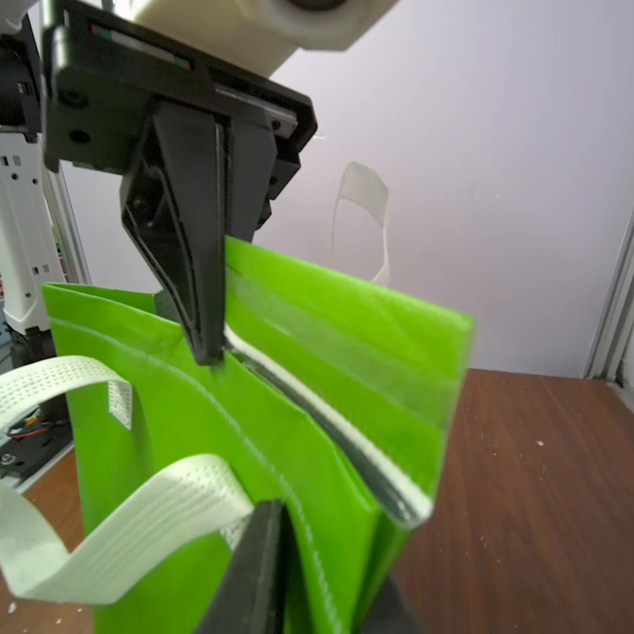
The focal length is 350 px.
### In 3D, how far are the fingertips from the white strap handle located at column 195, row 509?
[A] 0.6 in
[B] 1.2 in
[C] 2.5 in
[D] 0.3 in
[B] 1.2 in

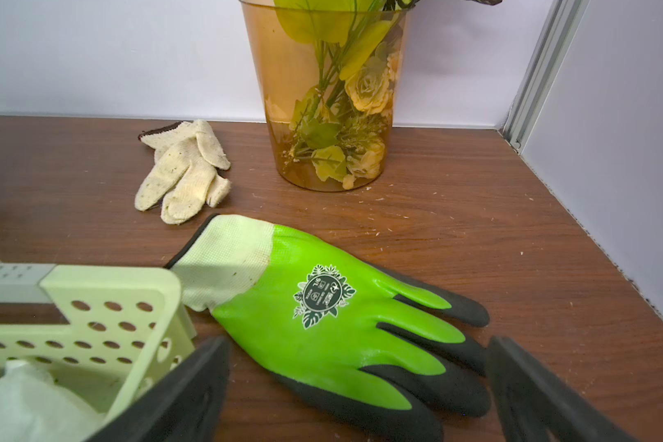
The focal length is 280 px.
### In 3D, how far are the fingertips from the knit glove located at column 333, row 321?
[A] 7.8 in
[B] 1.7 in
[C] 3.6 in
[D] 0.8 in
[C] 3.6 in

